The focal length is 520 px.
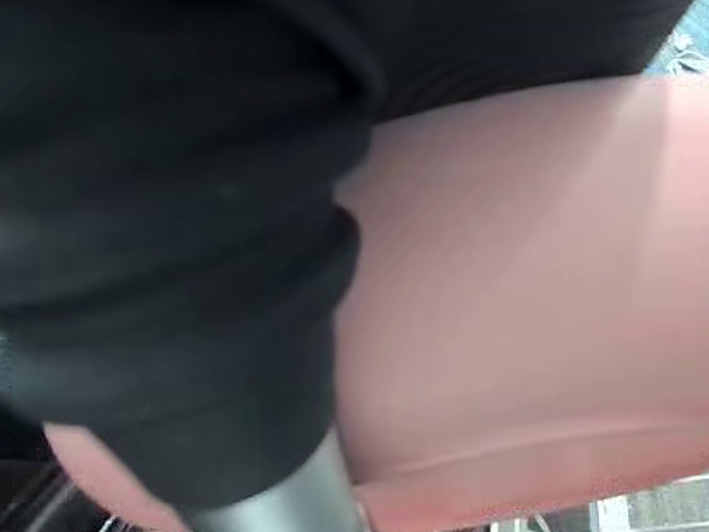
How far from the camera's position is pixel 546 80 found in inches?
3.19

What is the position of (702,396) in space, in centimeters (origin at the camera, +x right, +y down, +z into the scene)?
(5.6, 2.1, 8.3)

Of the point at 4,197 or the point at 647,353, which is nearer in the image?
the point at 4,197

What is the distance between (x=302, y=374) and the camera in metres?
0.07

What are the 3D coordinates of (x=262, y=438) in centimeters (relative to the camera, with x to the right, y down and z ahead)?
(-1.2, 2.2, 6.5)

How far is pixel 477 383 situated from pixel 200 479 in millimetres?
41

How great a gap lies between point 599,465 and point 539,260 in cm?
4.2

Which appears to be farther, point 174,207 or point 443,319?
point 443,319

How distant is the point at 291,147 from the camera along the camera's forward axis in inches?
2.21

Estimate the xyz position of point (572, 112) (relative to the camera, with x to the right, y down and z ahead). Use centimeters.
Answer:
(3.4, -2.4, 8.1)

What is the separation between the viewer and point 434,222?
7.9 centimetres

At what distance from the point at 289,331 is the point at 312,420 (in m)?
0.01

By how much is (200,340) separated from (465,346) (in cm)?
4.0

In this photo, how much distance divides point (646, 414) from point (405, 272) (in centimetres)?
4.5

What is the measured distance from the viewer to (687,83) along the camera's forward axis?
8.1 cm

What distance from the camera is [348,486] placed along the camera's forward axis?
80 mm

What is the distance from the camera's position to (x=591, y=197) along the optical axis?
0.258 feet

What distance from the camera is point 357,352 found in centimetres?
7.8

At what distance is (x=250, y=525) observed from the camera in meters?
0.07

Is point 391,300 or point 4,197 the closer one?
point 4,197

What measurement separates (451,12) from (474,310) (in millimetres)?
41
